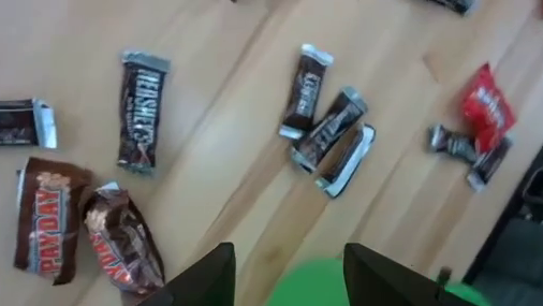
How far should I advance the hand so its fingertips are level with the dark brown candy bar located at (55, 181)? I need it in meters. Approx. 0.117 m
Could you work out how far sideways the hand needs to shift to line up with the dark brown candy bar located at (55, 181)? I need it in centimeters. 14.3 cm left
